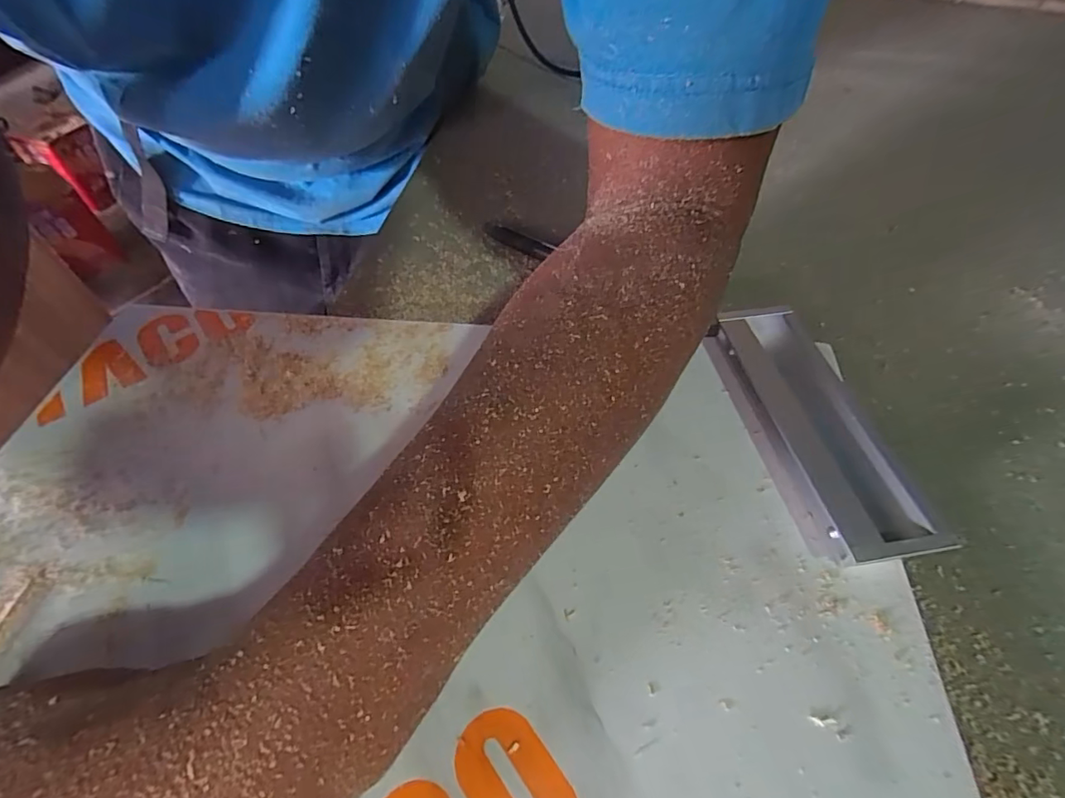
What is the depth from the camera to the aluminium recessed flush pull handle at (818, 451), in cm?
22.5
